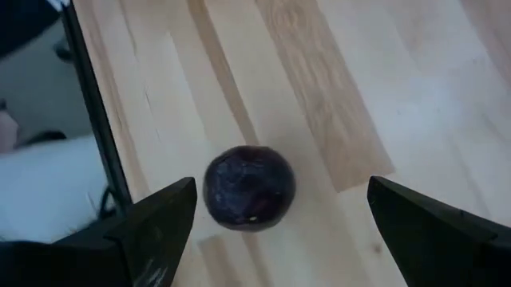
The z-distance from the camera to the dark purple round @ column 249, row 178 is 168mm.
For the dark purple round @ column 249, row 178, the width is 62mm.
